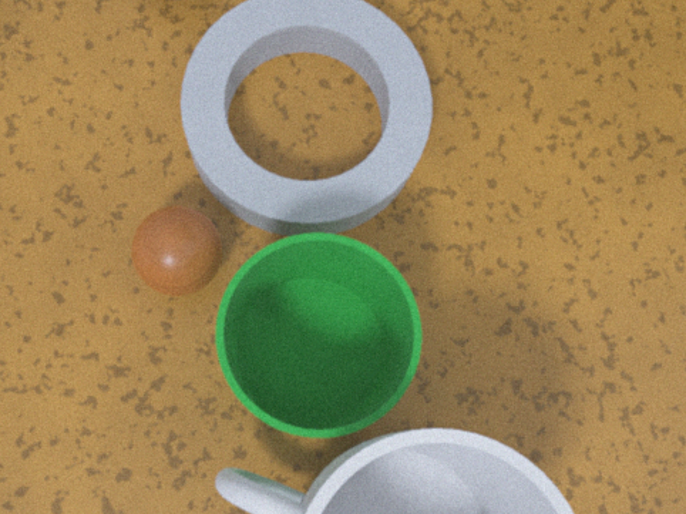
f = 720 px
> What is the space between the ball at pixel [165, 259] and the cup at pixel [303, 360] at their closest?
1.6 centimeters
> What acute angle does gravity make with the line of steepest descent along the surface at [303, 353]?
90 degrees
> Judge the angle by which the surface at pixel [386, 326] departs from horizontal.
85 degrees
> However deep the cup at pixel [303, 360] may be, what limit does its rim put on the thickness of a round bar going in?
7.2 centimeters
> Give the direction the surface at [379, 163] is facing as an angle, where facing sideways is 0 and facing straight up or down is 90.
90 degrees
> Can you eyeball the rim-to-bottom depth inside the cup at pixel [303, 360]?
5.9 centimeters
